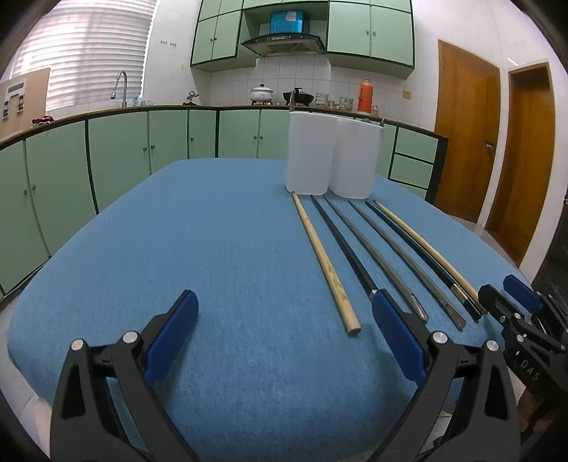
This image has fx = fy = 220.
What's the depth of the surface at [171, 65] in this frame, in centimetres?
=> about 158.4 centimetres
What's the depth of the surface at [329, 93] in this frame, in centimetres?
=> about 196.4 centimetres
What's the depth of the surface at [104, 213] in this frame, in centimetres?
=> about 21.9 centimetres
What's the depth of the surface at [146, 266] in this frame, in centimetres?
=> about 14.6 centimetres
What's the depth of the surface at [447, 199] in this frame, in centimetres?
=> about 201.9 centimetres
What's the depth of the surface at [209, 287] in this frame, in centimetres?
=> about 13.7 centimetres
